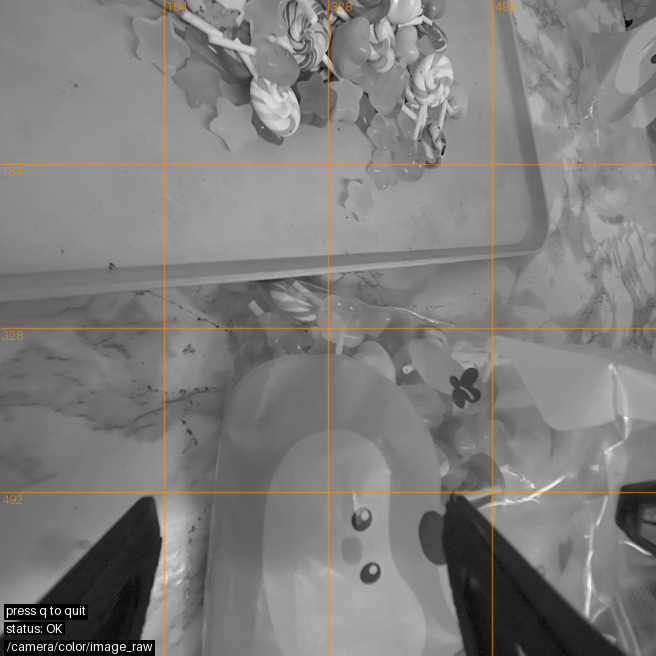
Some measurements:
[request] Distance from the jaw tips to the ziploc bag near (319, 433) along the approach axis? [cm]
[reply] The ziploc bag near (319, 433) is 4 cm ahead.
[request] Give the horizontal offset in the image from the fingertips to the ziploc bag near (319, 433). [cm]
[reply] For the ziploc bag near (319, 433): 1 cm right.
